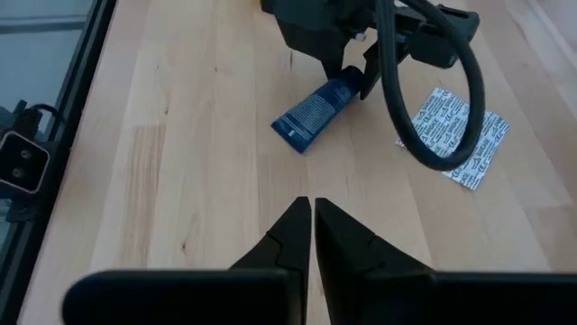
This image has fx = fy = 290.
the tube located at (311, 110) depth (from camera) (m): 0.287
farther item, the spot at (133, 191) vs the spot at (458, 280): spot at (133, 191)
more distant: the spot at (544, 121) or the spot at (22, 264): spot at (544, 121)
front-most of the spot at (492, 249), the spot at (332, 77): spot at (492, 249)
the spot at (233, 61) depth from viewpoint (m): 0.343
